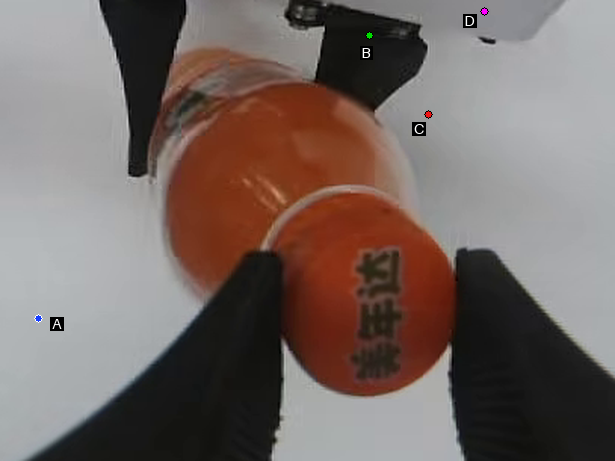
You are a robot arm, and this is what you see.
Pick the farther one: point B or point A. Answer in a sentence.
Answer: Point A is the more distant one.
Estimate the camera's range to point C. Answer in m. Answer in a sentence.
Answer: It's 0.358 meters away.
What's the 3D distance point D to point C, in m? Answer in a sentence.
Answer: I'd say 0.204 meters.
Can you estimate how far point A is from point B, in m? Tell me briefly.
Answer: 0.205 meters
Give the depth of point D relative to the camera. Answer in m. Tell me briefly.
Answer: Depth: 0.156 meters.
